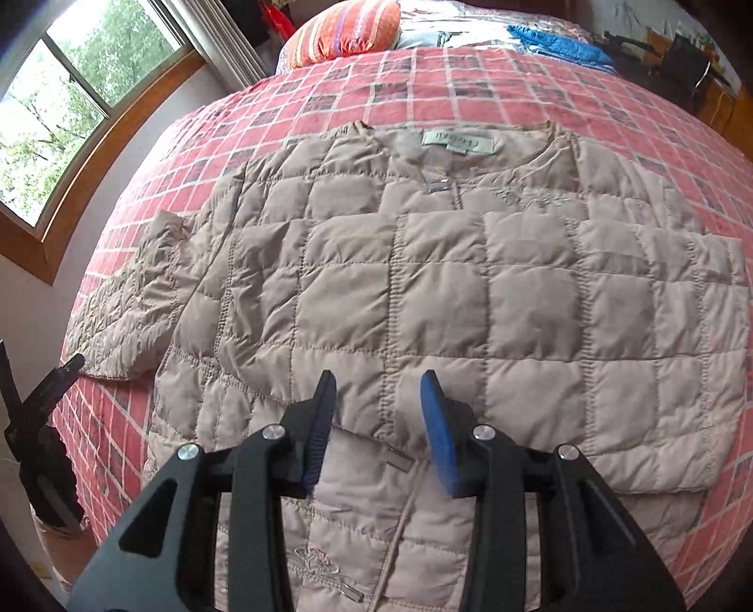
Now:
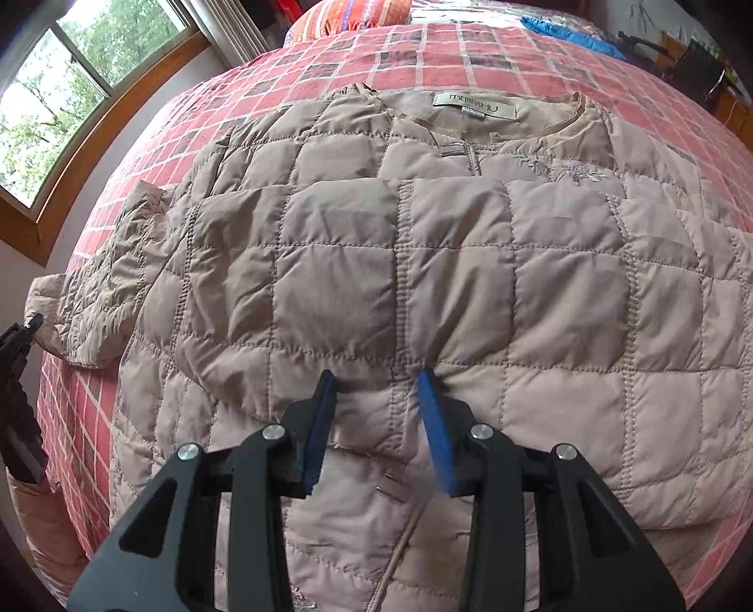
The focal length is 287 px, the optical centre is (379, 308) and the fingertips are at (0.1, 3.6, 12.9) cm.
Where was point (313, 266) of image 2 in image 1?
[328, 280]
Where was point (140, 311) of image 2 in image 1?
[176, 328]
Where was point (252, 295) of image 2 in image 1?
[282, 305]
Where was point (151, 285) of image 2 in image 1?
[185, 305]
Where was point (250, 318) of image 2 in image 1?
[279, 322]
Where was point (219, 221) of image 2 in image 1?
[255, 248]
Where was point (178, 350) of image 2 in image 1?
[221, 348]
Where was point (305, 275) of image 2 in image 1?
[322, 286]
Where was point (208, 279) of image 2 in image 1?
[247, 293]
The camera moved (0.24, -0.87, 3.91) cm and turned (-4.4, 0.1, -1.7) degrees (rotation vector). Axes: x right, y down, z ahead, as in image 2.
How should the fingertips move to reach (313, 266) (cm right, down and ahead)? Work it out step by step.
Same point in image 1: (328, 280)
Lens distortion: too large to triangulate
Depth by eye: about 14.2 cm
Right of the camera = (x - centre x) * depth / focal length = (313 - 379) * 14.2 / 287 = -3.3 cm
Down from the camera = (y - centre y) * depth / focal length = (266 - 308) * 14.2 / 287 = -2.1 cm
Offset = (right, down, depth) - fingertips = (-3.3, -2.1, 14.2) - (0.1, 3.6, 12.9) = (-3.4, -5.7, 1.3) cm
Between the fingers? no
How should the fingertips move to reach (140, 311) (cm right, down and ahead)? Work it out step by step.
Same point in image 1: (176, 328)
Lens distortion: too large to triangulate
Depth by eye: about 16.6 cm
Right of the camera: about -18.7 cm
Down from the camera: about 0.2 cm
Offset = (right, down, depth) - fingertips = (-18.7, 0.2, 16.6) - (0.1, 3.6, 12.9) = (-18.8, -3.4, 3.7) cm
Between the fingers? no
